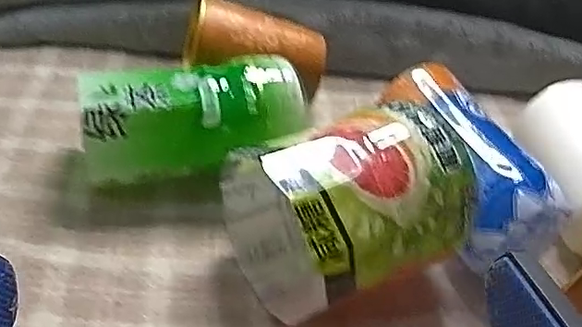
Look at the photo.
Question: Viewing this photo upside down, on which side of the orange cup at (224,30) does the grey blanket roll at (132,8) appear: left or right?
Answer: Right

Question: If the box drawn around the grey blanket roll is expanded until it covers the orange cup too, which vertical edge of the box stays where it was, the left or right one?
Answer: Left

